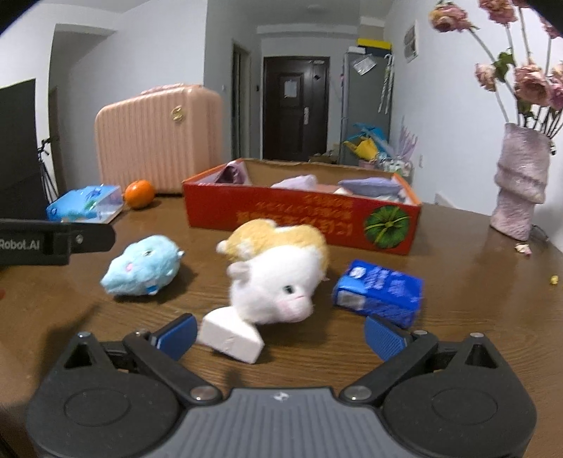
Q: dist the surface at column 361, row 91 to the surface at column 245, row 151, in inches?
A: Roughly 78.1 in.
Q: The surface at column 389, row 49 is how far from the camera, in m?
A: Roughly 2.114 m.
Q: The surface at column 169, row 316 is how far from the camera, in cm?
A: Roughly 21.5 cm.
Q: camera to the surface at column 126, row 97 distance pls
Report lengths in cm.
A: Roughly 232.2 cm.
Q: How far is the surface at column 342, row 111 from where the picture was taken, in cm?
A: Roughly 258.9 cm.
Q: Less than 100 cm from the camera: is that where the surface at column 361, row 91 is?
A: No.
